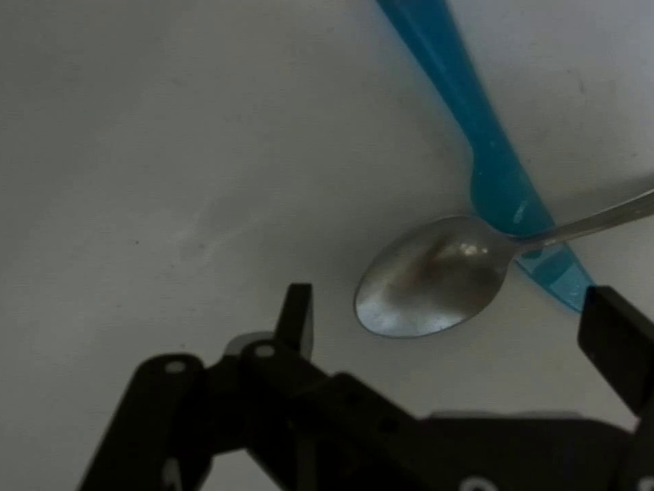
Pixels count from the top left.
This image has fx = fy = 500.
Comparing how far the point at column 80, row 398 and the point at column 180, row 54 are from the camera, the nearer is the point at column 180, row 54.
The blue utensil located at column 488, row 146 lies at a distance from the point at column 80, row 398 of about 188 millimetres.
The 3D distance between the point at column 198, row 200 and the spoon located at column 481, row 255 comes to 108 millimetres.
The camera sees the blue utensil located at column 488, row 146 at a depth of 183 millimetres.
Between the point at column 584, row 103 and the point at column 193, row 341, the distance is 175 millimetres.
The point at column 180, row 54 lies at a distance from the point at column 263, row 62 of about 29 millimetres.
In this image, the depth of the spoon located at column 481, row 255 is roughly 186 millimetres.
The point at column 584, row 103 lies at roughly 182 millimetres from the camera.
